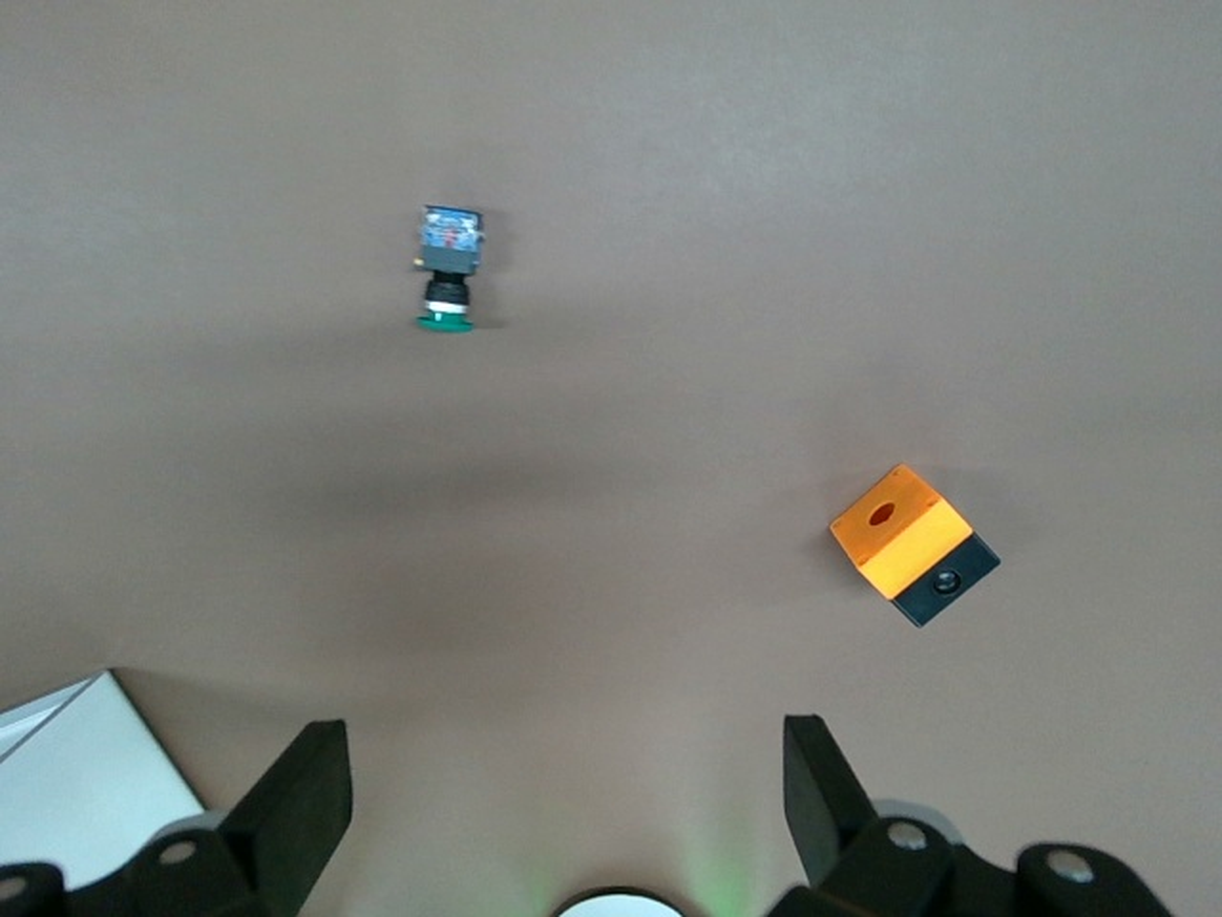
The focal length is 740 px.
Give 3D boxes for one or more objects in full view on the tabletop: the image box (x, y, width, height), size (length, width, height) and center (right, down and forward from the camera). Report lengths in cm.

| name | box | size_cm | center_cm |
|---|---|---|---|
| orange and black block | [831, 464, 168, 163] | [7.1, 7.0, 7.6] | [20.7, 5.6, 51.6] |

